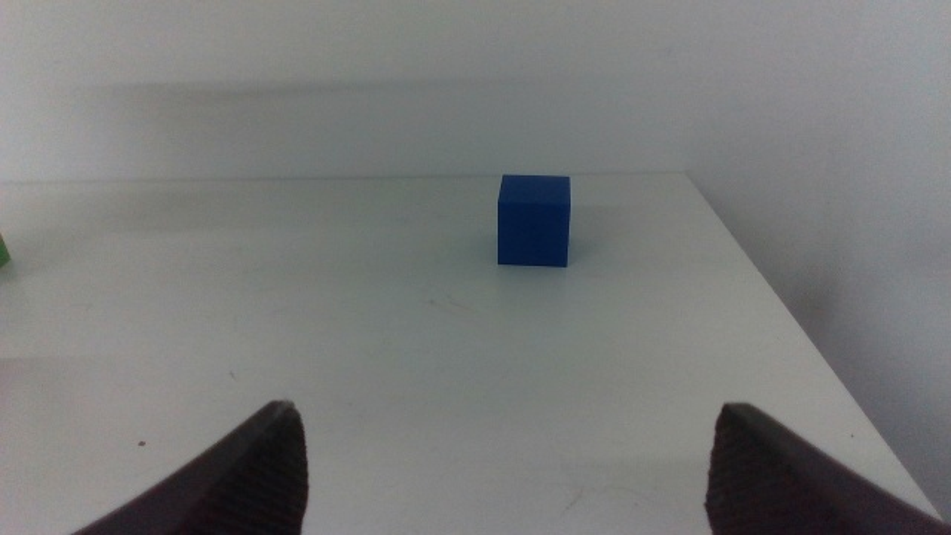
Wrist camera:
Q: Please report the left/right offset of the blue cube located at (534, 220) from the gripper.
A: 3.5 cm to the right
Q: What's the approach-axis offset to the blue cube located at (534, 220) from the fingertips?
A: roughly 35.1 cm
